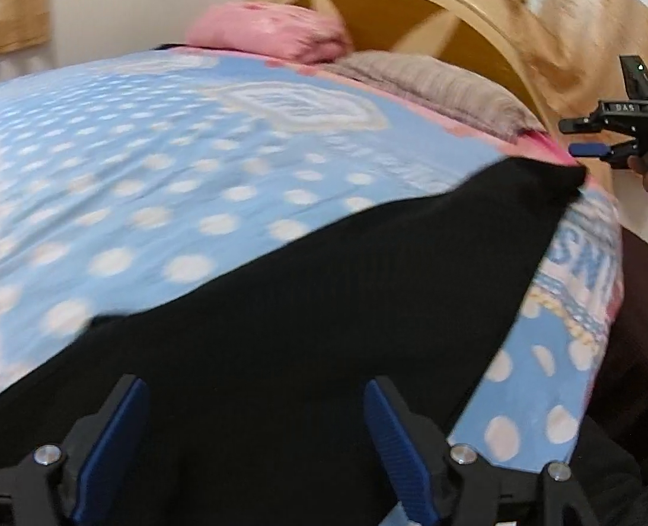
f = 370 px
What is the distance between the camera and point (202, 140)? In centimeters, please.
approx. 42.4 centimeters

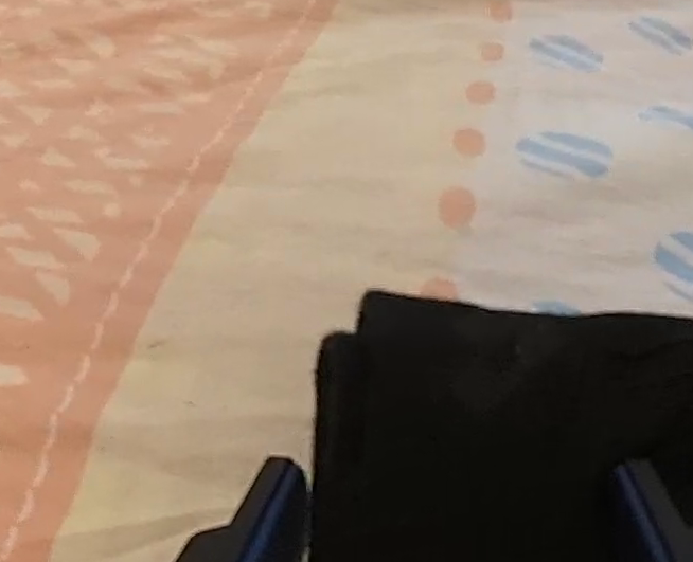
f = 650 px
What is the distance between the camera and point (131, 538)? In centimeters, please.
approx. 11.5 centimeters

